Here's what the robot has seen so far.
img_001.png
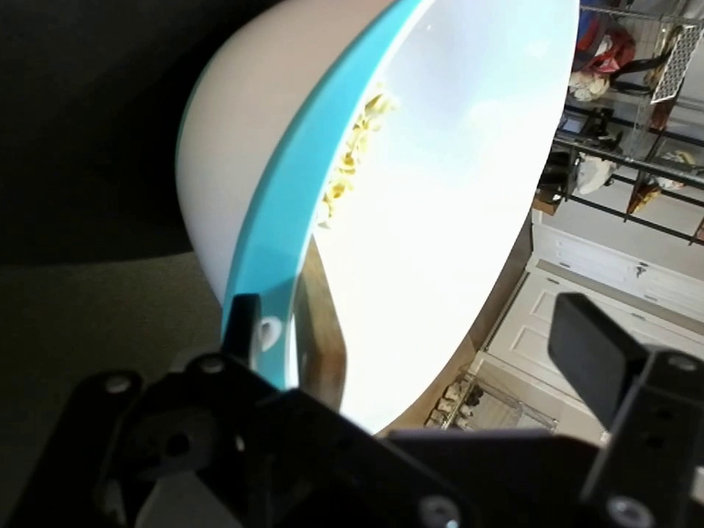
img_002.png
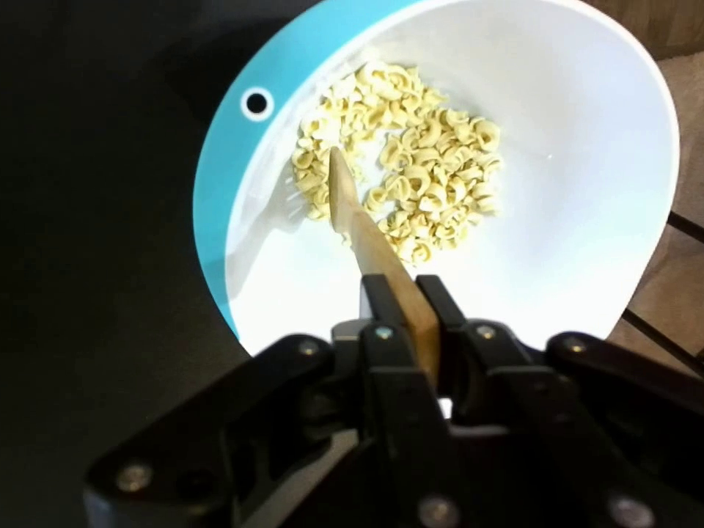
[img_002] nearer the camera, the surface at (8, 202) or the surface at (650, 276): the surface at (8, 202)
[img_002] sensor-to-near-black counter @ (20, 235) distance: 38.9cm
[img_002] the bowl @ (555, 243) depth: 42.5cm
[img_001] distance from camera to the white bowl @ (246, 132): 22.2cm
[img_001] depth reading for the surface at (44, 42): 23.2cm
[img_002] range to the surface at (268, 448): 11.3cm
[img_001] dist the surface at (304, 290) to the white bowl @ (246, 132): 7.6cm
